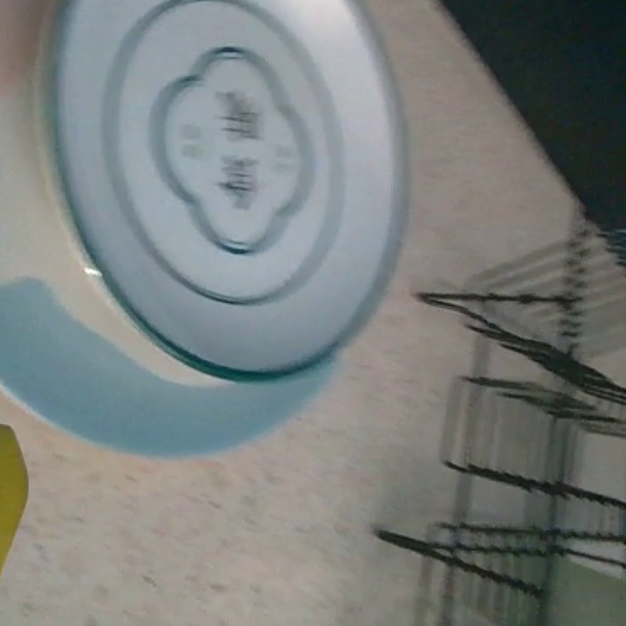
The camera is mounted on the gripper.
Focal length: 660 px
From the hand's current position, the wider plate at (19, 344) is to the left.
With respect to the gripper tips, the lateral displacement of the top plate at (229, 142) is 5.1 centimeters left.
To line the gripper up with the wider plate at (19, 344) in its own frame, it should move 10.6 centimeters left and 5.7 centimeters down.
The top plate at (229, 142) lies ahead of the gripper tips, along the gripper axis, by 19.8 centimeters.
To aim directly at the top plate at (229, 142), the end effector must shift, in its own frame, down.
